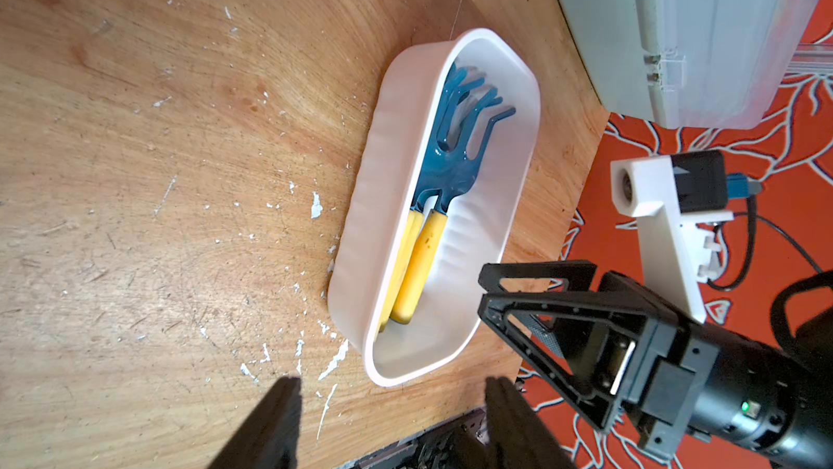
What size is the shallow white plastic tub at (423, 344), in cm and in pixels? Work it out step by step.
Actual size: about 23.7 cm
Opposite edges: (385, 386), (480, 28)
Size in pixels = sqrt((480 - 385)^2 + (386 - 28)^2) = 370 px
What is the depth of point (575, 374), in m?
0.207
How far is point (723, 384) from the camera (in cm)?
18.9
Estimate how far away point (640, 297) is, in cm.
20.1
